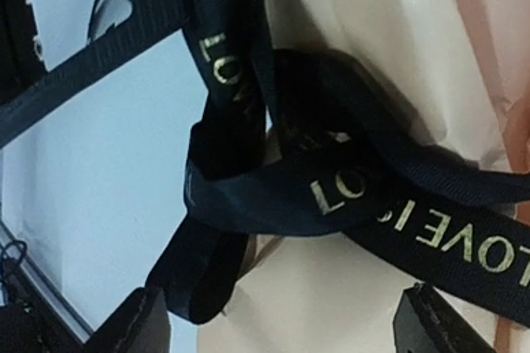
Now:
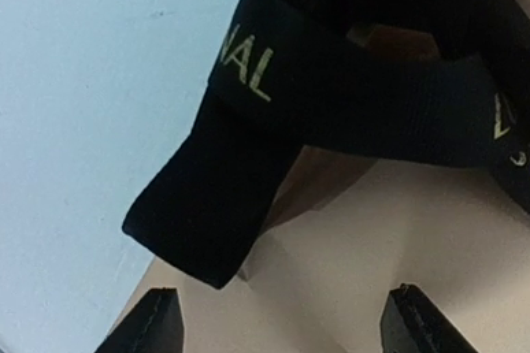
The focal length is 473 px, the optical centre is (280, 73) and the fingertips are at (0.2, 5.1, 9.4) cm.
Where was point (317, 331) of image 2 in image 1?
[273, 352]
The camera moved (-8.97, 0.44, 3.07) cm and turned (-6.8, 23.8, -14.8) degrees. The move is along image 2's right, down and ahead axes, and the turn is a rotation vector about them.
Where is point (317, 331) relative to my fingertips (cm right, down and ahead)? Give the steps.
In image 1: (273, 352)
Lens distortion: large, but it mostly cancels out here
Without the rotation = (273, 352) rotated by (6.8, -23.8, 14.8) degrees = (0, 273)
Shift in x = 0 - 317 = -317 px
Pixels from centre = 0 - 280 = -280 px
Depth = (focal length · move right - pixels from centre · move ahead) / shift = (473 · (-8.97) - (-280) · 3.07) / (-317) = (-4242.81 - (-859.6)) / (-317) = -3383.21 / (-317) = 10.7 cm
Right of the camera ≈ 0.9 cm
Down from the camera ≈ 6.5 cm
From the fingertips = (right, down, depth) - fingertips = (0.9, 6.5, 10.7) - (0.2, 5.1, 9.4) = (0.7, 1.4, 1.3) cm
If I closed now, would that point be between the fingertips? no
